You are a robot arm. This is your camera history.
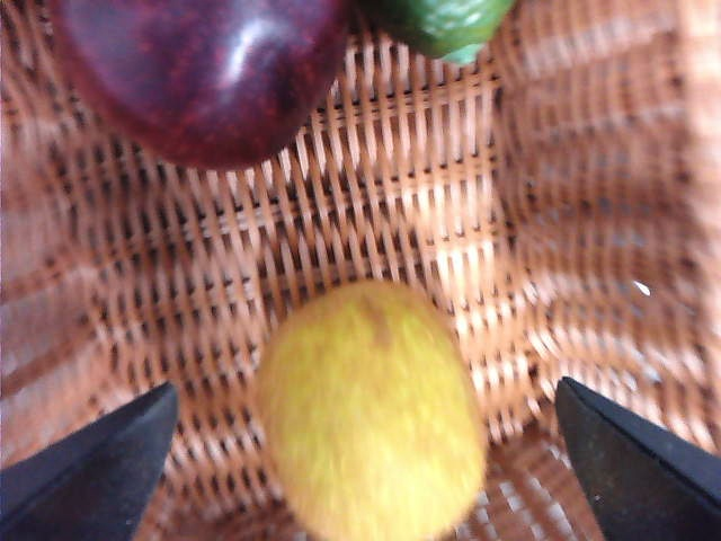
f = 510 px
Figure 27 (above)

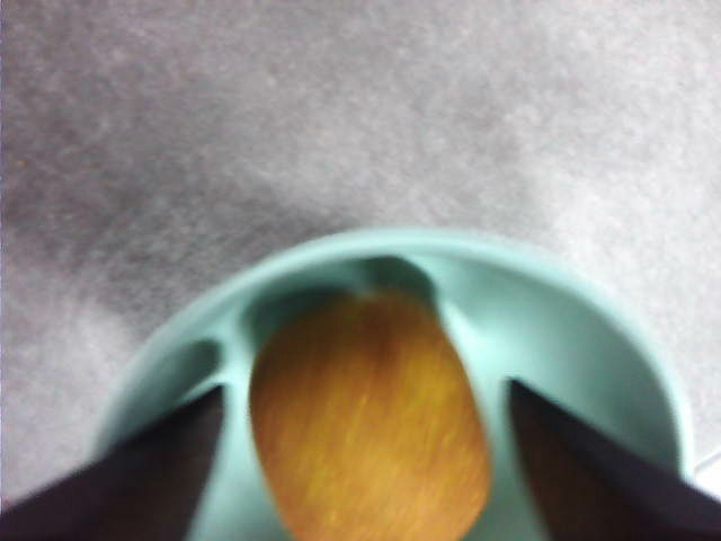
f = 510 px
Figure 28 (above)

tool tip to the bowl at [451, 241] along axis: 0.033 m.
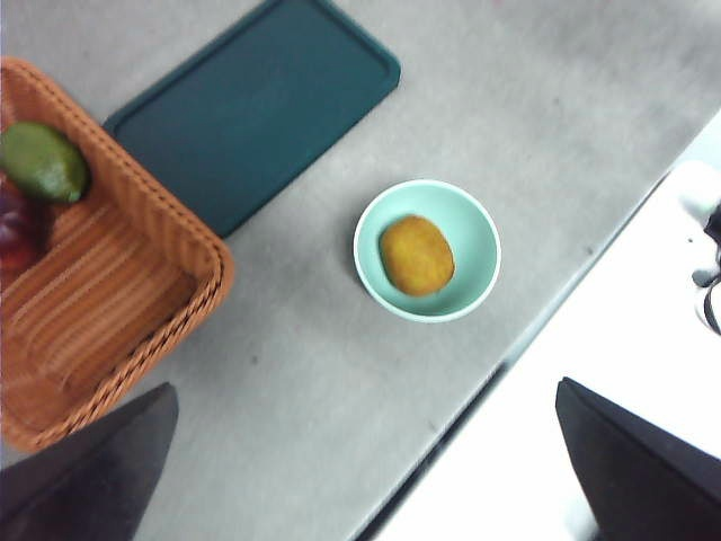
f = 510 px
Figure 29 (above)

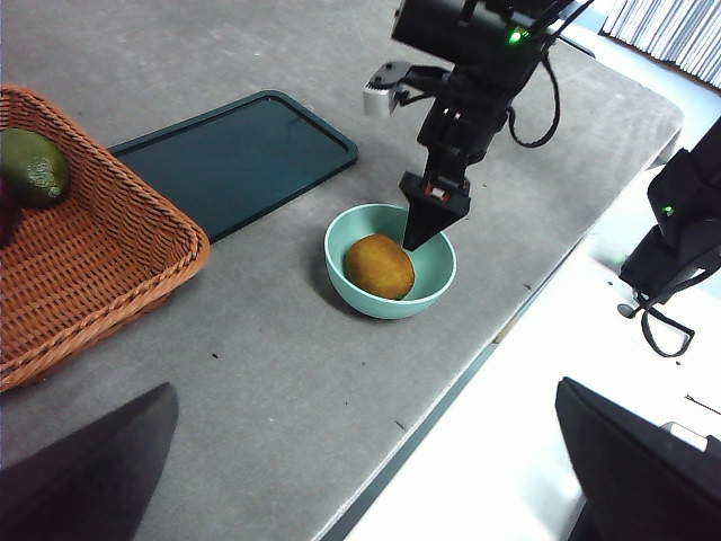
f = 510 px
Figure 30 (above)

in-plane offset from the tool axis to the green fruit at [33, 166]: Left: 0.280 m, up: 0.003 m.
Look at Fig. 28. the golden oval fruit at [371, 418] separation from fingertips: 0.022 m.
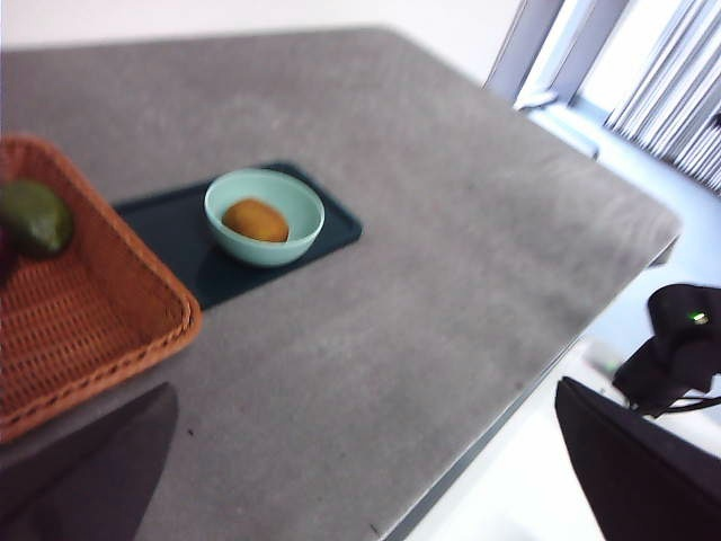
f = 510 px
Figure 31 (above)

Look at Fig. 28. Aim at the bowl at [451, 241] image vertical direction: Up.
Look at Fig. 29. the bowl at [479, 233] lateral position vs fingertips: Right: 0.093 m.
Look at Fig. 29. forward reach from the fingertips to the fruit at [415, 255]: 0.295 m.
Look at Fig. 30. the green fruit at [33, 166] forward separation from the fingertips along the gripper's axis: 0.325 m.
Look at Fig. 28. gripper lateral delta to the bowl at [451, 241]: Right: 0.022 m.
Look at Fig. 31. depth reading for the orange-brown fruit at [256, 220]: 0.525 m.
